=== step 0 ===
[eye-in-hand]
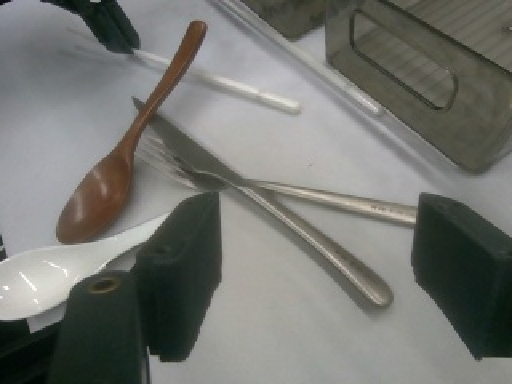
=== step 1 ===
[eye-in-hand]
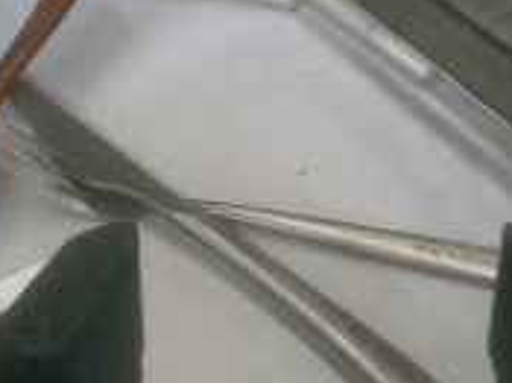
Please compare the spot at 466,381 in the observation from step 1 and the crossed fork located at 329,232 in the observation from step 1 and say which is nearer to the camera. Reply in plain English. Looks like the spot at 466,381 in the observation from step 1.
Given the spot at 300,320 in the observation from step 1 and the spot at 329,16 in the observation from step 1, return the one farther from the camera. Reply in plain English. The spot at 329,16 in the observation from step 1 is farther.
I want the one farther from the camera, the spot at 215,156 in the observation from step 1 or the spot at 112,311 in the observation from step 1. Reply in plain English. The spot at 215,156 in the observation from step 1 is the farther one.
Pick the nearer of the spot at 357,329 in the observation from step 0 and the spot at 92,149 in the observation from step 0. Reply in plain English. The spot at 357,329 in the observation from step 0 is closest.
